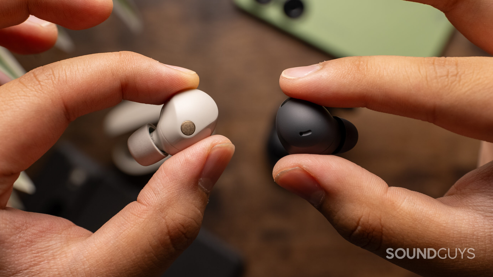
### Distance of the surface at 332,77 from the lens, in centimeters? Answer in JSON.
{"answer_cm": 9.1}

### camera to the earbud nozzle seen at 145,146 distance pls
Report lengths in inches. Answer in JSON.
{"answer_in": 3.8}

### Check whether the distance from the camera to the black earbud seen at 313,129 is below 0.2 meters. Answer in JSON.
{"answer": true}

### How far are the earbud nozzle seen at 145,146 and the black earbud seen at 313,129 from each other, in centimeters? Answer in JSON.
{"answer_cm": 4.5}

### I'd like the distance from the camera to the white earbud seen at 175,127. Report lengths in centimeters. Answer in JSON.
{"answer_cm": 9.0}

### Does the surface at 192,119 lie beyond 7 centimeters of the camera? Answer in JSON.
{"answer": true}

